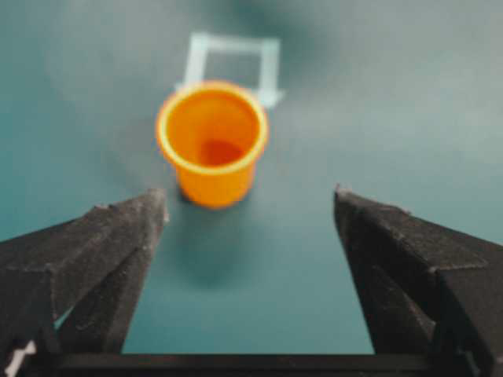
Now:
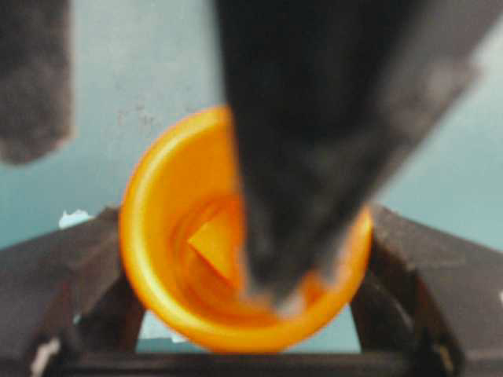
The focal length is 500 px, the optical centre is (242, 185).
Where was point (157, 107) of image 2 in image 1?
out of view
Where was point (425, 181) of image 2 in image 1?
[416, 41]
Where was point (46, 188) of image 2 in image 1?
[186, 21]
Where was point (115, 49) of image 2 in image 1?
out of view
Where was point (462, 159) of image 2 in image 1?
[439, 33]
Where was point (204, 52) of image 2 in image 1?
out of view
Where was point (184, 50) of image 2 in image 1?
out of view
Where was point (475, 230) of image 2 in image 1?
[445, 69]
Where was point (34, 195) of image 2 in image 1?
[178, 24]
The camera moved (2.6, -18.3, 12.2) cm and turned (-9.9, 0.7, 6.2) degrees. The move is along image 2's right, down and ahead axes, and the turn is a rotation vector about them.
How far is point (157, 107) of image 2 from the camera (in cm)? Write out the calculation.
Same point in image 1: out of view, so can't triangulate
Depth by eye ≈ 23.8 cm
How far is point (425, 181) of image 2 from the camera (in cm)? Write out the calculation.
Same point in image 1: (416, 41)
Lens distortion: small
Without the rotation = (416, 41) rotated by (9.9, -0.7, -6.2) degrees = (399, -77)
Shift in y = -77 − 181 = -258 px
Pixels from centre = -77 − 185 = -262 px
Depth = (focal length × move down − pixels from centre × move ahead) ÷ shift = (500 × (-18.3) − (-262) × 12.2) ÷ (-258) = (-9150 − (-3196.4)) ÷ (-258) = -5953.6 ÷ (-258) = 23.1 cm
